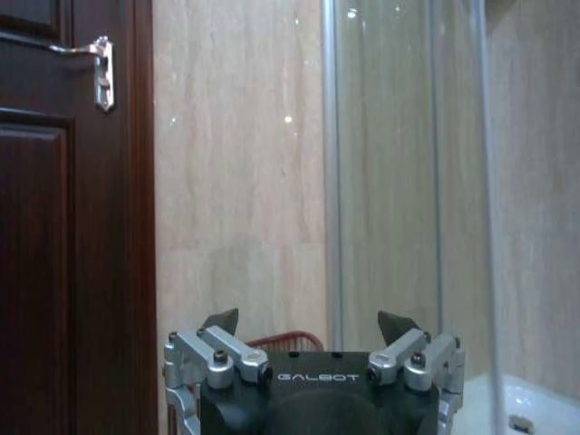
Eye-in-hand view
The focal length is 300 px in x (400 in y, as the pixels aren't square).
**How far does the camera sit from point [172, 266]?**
75.9 cm

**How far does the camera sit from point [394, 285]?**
71.2 cm

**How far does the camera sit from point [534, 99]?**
115.9 cm

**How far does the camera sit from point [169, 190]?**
76.0 cm

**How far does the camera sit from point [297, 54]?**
92.4 cm

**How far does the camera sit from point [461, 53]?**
58.7 cm

